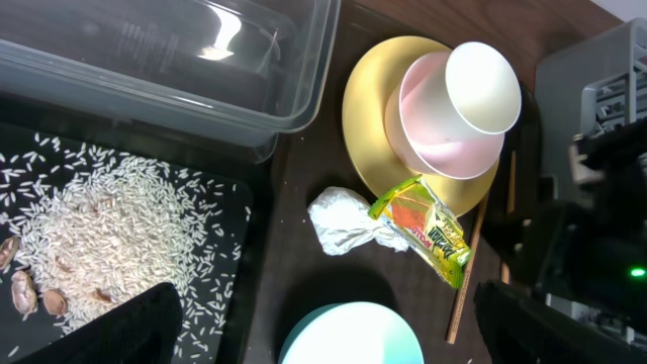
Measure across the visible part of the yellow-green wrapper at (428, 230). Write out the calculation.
Actual size ≈ 4.9 cm
Endpoints: (413, 249), (448, 208)
Size in the image = √((448 - 413)² + (249 - 208)²) = 54 px
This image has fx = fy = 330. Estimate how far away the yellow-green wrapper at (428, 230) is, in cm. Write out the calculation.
Depth = focal length × actual size / size in the image = 330 × 4.9 / 54 = 29.9 cm
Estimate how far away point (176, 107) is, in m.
0.172
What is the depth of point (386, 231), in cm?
27.9
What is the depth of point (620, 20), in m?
0.505
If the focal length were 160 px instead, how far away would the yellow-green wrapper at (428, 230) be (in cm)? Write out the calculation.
Depth = focal length × actual size / size in the image = 160 × 4.9 / 54 = 14.5 cm
